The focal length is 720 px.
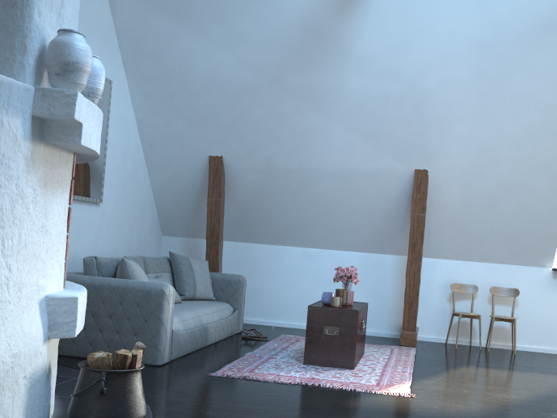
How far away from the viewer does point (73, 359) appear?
5.41m

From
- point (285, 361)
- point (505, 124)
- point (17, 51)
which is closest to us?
point (17, 51)

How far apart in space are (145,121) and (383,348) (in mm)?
3459

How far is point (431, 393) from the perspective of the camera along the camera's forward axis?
5024mm

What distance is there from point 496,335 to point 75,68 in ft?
19.7

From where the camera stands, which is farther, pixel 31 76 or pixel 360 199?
pixel 360 199

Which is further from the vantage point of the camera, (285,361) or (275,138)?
(275,138)

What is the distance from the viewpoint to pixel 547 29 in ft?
20.5

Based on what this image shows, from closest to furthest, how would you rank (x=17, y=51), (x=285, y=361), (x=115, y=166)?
1. (x=17, y=51)
2. (x=285, y=361)
3. (x=115, y=166)

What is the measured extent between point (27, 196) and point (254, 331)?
4.16 m

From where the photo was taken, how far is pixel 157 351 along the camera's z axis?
17.5ft

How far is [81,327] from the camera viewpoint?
3729 millimetres

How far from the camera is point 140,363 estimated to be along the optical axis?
3.69 metres

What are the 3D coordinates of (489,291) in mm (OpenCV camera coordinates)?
(2384, 930, 7925)

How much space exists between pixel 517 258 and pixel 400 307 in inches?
56.3

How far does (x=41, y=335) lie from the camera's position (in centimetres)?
340

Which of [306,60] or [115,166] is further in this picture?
[115,166]

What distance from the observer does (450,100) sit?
270 inches

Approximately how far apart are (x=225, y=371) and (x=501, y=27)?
3.82 metres

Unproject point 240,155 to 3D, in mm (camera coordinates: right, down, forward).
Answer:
(-403, -570, 7793)

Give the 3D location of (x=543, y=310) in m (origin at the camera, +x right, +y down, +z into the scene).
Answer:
(2.97, 1.14, 7.79)

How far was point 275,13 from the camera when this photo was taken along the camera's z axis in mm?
6729

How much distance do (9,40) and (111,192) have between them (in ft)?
13.6
